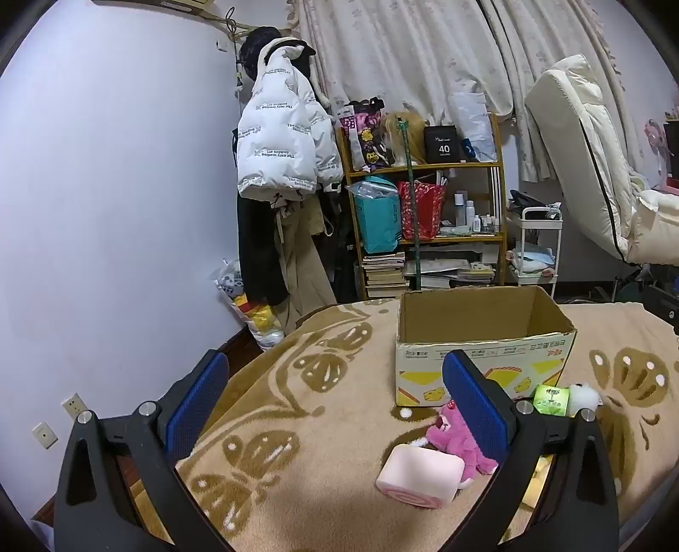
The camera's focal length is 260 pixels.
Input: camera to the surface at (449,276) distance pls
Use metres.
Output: 1.140 m
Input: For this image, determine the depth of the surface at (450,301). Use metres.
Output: 0.392 m
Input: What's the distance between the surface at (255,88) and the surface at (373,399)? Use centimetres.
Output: 110.3 cm
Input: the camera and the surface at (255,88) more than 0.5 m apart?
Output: yes
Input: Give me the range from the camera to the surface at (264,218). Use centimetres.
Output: 103.9 cm
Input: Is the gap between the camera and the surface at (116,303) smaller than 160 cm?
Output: yes
